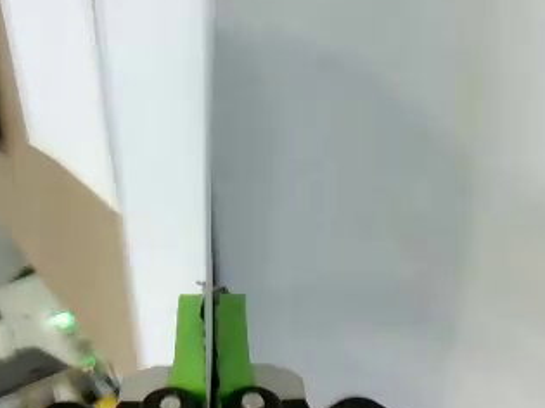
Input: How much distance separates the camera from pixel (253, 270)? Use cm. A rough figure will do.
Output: About 29 cm.
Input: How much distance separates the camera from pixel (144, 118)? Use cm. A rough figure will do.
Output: About 34 cm.
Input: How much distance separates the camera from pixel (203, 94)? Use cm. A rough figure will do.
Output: About 28 cm.
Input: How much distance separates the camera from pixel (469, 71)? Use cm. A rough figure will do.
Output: About 16 cm.
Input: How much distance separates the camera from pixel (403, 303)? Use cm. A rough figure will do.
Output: About 21 cm.
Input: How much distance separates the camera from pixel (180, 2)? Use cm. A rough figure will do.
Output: About 27 cm.
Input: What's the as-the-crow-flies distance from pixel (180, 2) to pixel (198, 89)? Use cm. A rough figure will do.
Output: About 4 cm.
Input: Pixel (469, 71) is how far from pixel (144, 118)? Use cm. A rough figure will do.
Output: About 22 cm.
